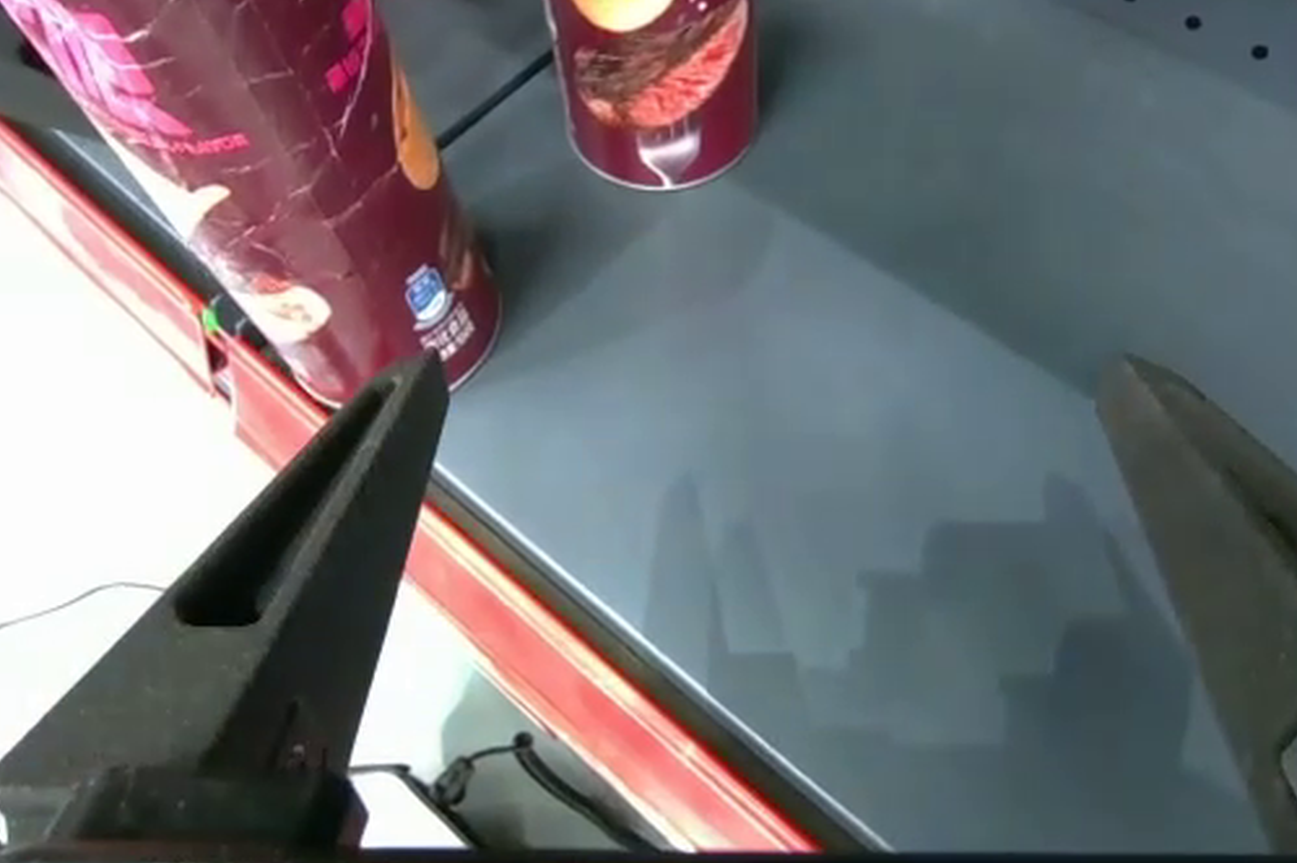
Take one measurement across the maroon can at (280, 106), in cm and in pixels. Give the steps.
Actual span ≈ 5.4 cm
Edge pixels: (157, 202), (384, 27)
Span in the image = sqrt((384 - 157)^2 + (202 - 27)^2) = 287 px
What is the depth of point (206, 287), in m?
0.274
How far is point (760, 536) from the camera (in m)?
0.229
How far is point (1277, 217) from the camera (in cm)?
27.7
